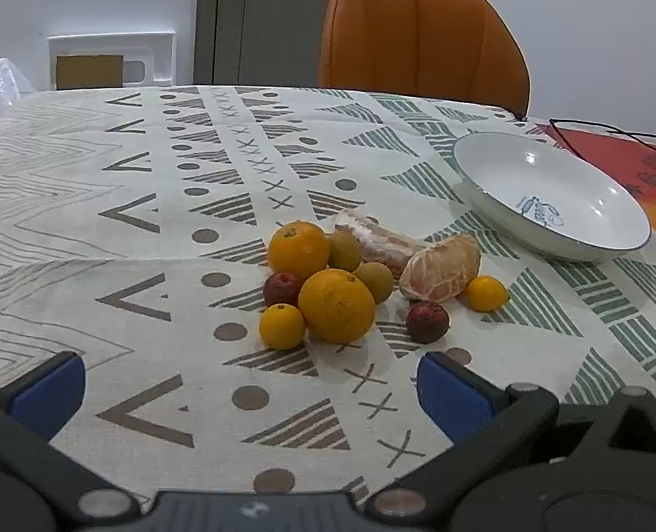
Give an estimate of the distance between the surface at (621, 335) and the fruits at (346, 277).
About 22.6 cm.
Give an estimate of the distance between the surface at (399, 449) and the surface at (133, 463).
About 12.4 cm.
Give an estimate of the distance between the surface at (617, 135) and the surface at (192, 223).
About 78.6 cm.
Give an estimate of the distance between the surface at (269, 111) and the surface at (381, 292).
About 31.2 cm.
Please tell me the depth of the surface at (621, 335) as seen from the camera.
About 33.1 cm.
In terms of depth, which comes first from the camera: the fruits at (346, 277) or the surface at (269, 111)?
The fruits at (346, 277).
